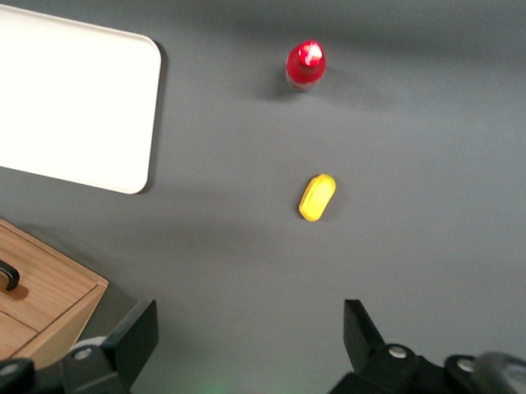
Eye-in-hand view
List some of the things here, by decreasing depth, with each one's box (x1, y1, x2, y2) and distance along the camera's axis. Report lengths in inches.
1. white rectangular tray: [0, 5, 161, 194], 21.1 in
2. wooden drawer box: [0, 219, 108, 368], 20.4 in
3. yellow oval object: [299, 174, 336, 222], 20.2 in
4. red bottle: [286, 40, 326, 91], 13.6 in

